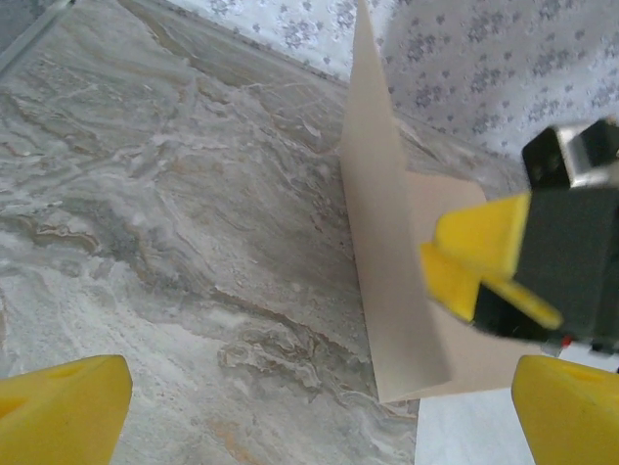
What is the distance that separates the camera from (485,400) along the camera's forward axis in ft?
1.43

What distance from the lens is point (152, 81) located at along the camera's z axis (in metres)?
0.48

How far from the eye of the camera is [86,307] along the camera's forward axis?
33.6 cm

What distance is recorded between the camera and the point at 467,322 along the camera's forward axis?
0.25m

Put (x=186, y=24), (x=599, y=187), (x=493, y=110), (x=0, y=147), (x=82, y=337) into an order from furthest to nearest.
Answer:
(x=493, y=110), (x=186, y=24), (x=0, y=147), (x=82, y=337), (x=599, y=187)

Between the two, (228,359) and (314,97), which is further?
(314,97)

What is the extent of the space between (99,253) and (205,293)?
0.346 ft

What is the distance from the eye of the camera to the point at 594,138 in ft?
0.67

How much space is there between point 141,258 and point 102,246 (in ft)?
0.12

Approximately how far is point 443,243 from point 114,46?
1.632ft

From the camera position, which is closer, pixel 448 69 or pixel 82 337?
pixel 82 337

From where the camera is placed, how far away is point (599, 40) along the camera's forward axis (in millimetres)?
507

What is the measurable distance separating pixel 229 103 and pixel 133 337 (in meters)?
0.32

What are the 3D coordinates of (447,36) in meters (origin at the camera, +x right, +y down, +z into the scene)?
(0.196, -0.277, 0.536)

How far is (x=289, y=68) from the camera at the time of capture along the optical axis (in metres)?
0.58

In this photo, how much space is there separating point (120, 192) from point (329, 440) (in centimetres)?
32.0

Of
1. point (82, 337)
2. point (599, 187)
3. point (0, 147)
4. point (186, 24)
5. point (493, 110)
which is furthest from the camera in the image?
point (493, 110)

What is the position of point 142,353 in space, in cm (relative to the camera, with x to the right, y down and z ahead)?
(-14.6, 10.6, 33.5)

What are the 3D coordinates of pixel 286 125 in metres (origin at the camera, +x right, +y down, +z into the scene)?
(-0.032, -0.145, 0.525)

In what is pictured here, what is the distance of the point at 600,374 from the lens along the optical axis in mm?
76

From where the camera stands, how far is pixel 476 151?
26.03 inches

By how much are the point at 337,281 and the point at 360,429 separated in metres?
0.15

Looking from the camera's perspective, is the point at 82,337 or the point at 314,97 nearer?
the point at 82,337
